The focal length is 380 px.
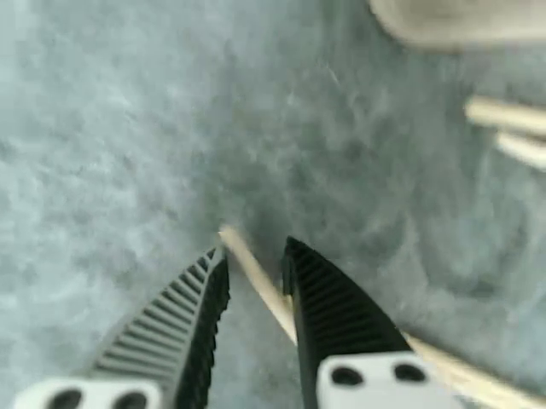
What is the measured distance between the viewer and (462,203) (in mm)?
122

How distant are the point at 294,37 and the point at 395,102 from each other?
34 mm

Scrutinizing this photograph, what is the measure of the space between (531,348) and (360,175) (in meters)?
0.095

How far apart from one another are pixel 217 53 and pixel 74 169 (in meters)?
0.052

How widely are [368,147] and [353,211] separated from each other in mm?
20

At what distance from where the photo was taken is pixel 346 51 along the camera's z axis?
0.354 ft

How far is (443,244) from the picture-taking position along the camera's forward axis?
0.126 metres

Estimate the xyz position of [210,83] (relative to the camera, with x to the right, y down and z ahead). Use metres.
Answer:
(-0.017, -0.034, 0.108)

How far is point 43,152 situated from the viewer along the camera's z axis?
0.357 ft

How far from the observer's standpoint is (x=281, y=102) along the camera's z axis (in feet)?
0.363

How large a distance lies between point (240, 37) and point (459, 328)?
0.120m

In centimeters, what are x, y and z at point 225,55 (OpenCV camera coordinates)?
(-1.3, -4.2, 10.6)

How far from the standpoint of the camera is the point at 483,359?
0.140 metres

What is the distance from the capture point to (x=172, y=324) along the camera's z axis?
0.090 m

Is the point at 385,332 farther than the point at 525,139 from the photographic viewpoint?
No

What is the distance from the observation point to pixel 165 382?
0.076 meters

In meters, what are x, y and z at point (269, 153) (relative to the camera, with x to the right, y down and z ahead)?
(-0.001, -0.016, 0.114)

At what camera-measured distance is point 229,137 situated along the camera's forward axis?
0.112 metres

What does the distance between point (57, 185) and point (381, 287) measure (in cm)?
10.5

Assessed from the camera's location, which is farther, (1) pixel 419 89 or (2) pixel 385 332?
(1) pixel 419 89

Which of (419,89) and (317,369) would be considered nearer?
(317,369)
